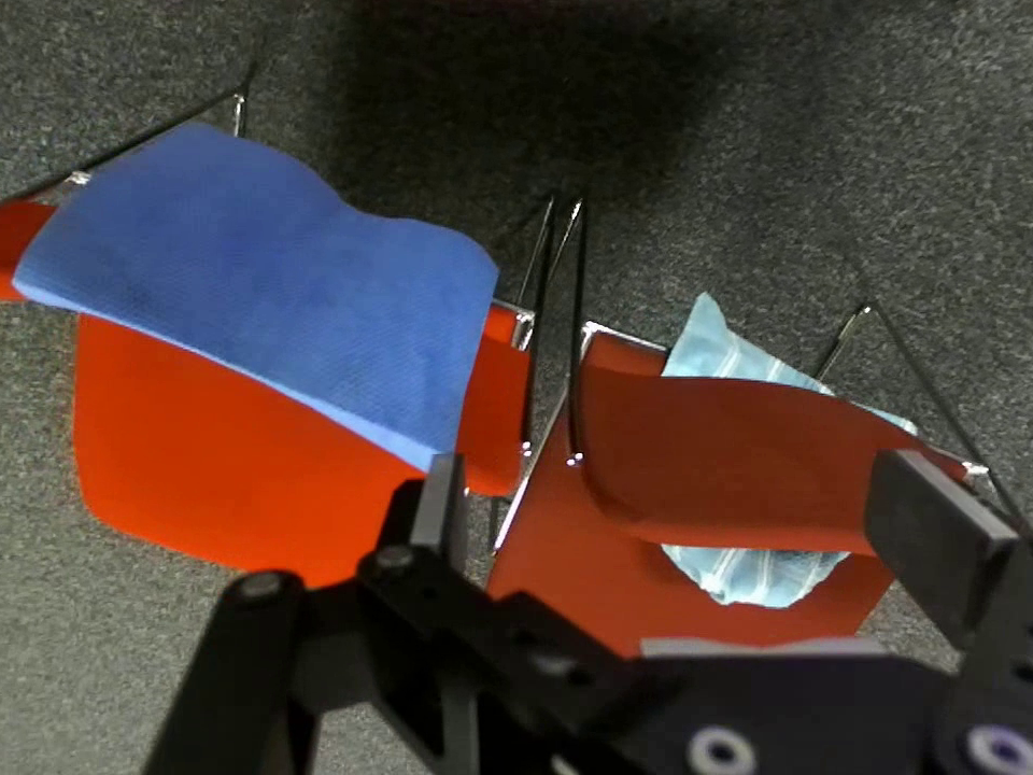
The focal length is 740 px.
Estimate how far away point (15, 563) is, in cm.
155.1
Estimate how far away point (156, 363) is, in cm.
75.8
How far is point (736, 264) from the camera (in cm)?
112.5
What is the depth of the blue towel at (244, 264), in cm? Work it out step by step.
True size ≈ 24.3 cm
Opposite edges: (78, 192), (473, 364)
Size in the image = √((473 - 78)² + (364 - 192)²) = 431 px
Depth = focal length × true size / size in the image = 740 × 24.3 / 431 = 41.7 cm
